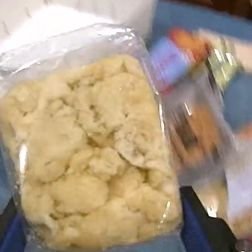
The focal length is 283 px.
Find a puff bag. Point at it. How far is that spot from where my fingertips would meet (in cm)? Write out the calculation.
Where the fingertips would meet: pixel (106, 194), depth ≈ 12.9 cm
Puff bag: pixel (89, 140), depth ≈ 9.8 cm
Ahead = object depth − fingertip depth = 9.8 − 12.9 = -3.1 cm
Right of the fingertips ≈ -0.6 cm
Down from the fingertips ≈ -2.8 cm
Straight-line distance = √(ahead² + right² + down²) = √((-3.1)² + (-0.6)² + (-2.8)²) = 4.2 cm
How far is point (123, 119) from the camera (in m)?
0.097
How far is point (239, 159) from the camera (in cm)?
23.2
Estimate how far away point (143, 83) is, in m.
0.100
